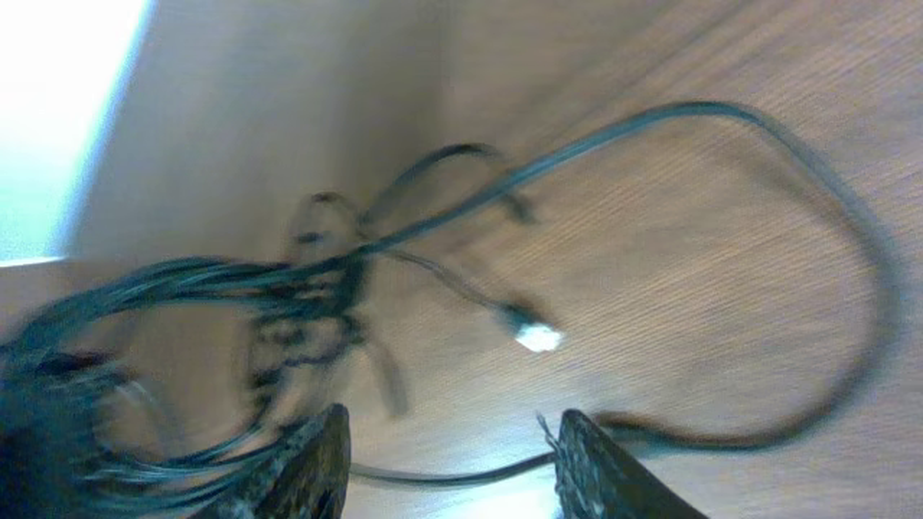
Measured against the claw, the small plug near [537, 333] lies right.
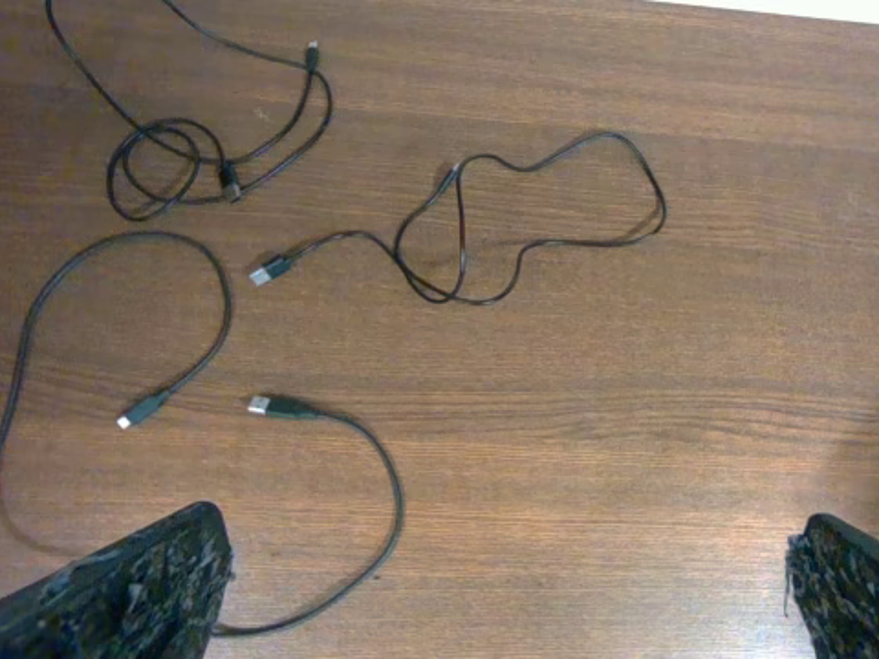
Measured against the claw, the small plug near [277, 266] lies left.
